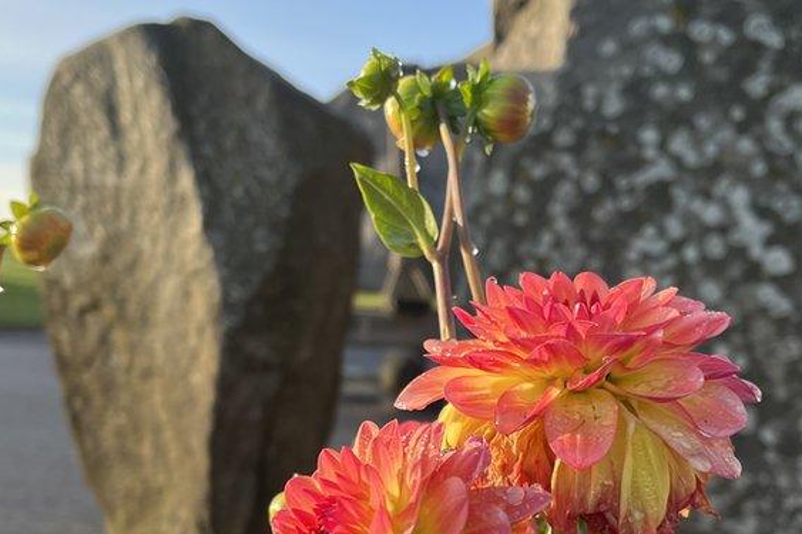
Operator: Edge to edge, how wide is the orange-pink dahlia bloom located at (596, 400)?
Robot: About 9.4 centimetres
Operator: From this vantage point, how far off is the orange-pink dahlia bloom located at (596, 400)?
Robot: About 51.4 centimetres
